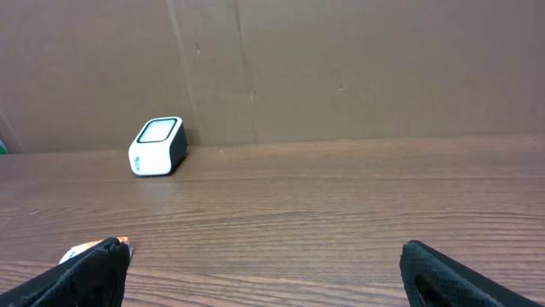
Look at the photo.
How much farther off is the spot at pixel (100, 143) than the spot at pixel (389, 155)? No need to be exact. Answer: Around 24 cm.
How much farther off is the spot at pixel (273, 132) than the spot at pixel (473, 234)? No need to be exact. Answer: Around 32 cm.
How much farther off is the spot at pixel (154, 22) than the spot at pixel (496, 201)? No need to be exact. Answer: Around 21 cm.
If I drew a straight line from the spot at pixel (100, 143) to the spot at pixel (496, 201), how long would it be? No need to be exact. Answer: Around 88 cm.
What is the distance between the camera and the spot at pixel (140, 41)? No need to be exact. Answer: Around 61 cm.
